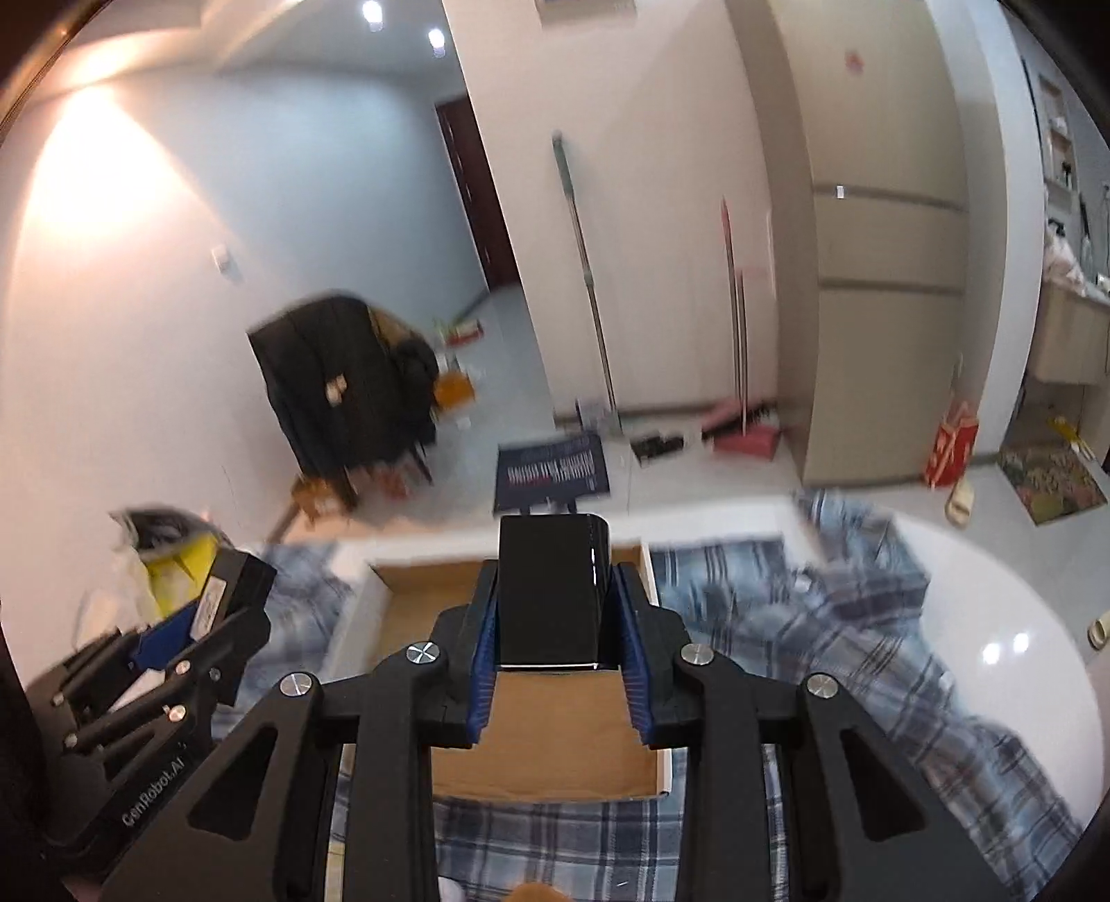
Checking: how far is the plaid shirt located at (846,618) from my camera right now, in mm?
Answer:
230
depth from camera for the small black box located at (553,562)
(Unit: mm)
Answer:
108
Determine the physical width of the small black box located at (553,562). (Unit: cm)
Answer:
3
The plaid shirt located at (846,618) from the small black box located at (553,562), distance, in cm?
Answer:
25
